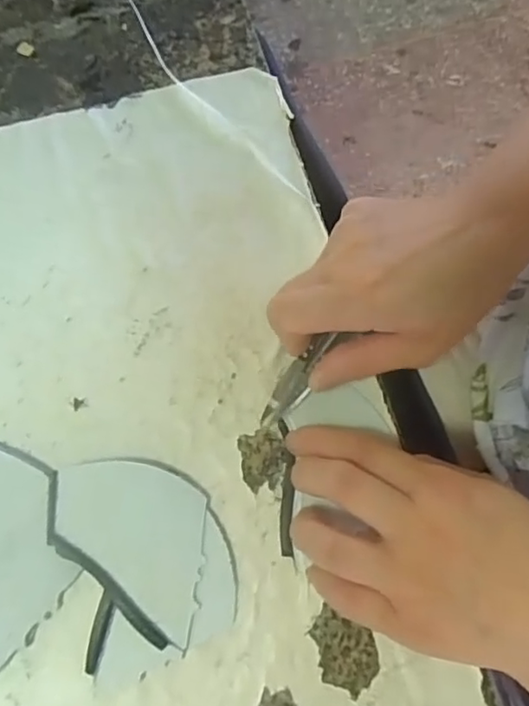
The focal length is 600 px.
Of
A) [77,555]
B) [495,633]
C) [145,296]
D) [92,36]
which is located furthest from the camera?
[92,36]

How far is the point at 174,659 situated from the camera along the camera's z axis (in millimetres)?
281

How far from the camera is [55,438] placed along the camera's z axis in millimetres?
302

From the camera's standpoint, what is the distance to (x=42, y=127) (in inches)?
13.40

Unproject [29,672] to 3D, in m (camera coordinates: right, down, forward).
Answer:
(-0.108, 0.145, 0.280)

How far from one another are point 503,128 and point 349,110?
1.068ft

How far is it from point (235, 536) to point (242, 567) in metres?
0.01

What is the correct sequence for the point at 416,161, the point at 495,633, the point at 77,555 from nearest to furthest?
1. the point at 495,633
2. the point at 77,555
3. the point at 416,161

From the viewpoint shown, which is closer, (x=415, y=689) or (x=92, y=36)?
(x=415, y=689)

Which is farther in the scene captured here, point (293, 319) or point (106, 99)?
point (106, 99)

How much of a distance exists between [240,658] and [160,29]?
1.171 feet

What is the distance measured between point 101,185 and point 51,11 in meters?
0.13

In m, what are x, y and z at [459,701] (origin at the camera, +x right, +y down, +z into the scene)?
(0.090, 0.160, 0.288)

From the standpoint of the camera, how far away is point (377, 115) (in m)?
1.24

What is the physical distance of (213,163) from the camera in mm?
342

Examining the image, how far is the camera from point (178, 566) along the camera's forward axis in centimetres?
28.6

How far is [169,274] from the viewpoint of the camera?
12.78 inches

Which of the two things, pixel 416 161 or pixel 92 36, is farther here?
pixel 416 161

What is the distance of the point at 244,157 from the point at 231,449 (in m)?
0.17

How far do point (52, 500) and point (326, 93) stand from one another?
46.51 inches

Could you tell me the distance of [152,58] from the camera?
1.171ft

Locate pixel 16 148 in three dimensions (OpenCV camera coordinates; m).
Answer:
(-0.143, -0.118, 0.335)

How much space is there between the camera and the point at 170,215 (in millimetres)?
333
